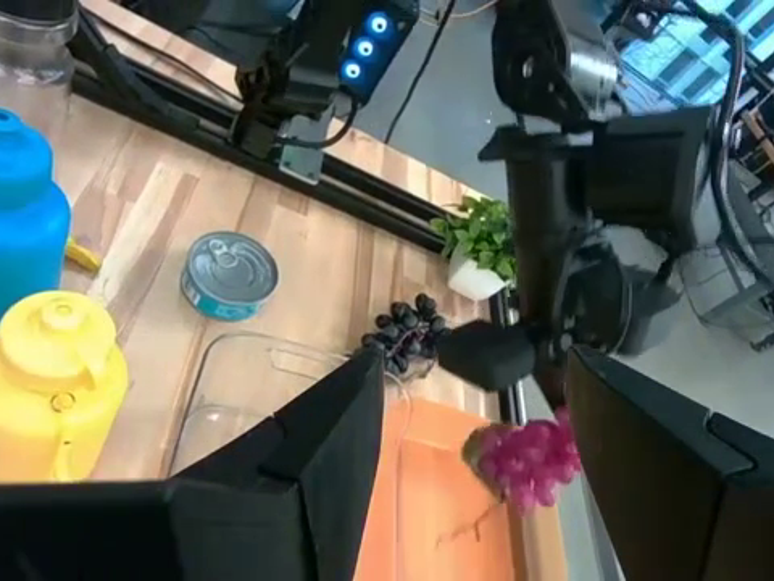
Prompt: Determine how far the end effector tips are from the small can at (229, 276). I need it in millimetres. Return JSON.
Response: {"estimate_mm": 438}

